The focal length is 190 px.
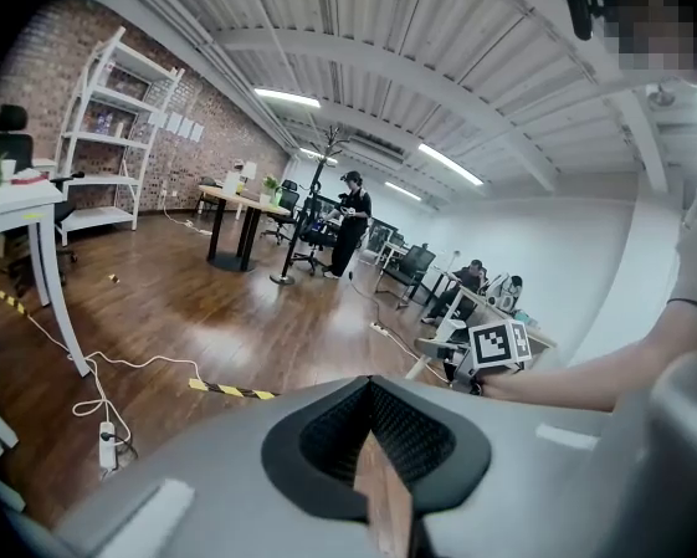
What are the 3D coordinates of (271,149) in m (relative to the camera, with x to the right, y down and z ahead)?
(-2.391, -3.914, 4.964)

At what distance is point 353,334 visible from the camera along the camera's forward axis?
169.2 centimetres

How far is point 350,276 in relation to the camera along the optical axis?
3.258 meters

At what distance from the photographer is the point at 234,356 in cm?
98.8

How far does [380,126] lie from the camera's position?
3.100m

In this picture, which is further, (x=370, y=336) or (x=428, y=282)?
(x=428, y=282)

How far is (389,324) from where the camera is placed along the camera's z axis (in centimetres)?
213.7

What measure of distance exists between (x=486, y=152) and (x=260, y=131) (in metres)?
5.221

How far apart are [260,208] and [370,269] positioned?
10.973 ft

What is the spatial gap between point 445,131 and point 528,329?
3.285 m

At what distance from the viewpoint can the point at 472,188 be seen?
3.476m

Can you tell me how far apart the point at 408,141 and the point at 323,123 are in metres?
2.275

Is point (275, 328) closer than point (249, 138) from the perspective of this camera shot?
Yes

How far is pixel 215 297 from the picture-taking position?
1.390m

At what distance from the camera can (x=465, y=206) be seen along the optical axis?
4245mm

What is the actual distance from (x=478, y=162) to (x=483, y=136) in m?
0.899

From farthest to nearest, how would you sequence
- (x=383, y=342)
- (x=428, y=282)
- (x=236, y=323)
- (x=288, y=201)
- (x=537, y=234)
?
(x=428, y=282) → (x=288, y=201) → (x=537, y=234) → (x=383, y=342) → (x=236, y=323)

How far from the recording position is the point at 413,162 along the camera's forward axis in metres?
4.246

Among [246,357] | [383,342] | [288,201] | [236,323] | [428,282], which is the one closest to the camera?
[246,357]

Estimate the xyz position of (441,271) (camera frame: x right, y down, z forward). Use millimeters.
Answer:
(1749, -151, 3285)

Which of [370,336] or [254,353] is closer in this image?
[254,353]

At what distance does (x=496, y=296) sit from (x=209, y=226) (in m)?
4.298

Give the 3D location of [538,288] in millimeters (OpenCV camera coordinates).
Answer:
(2555, 112, 1823)
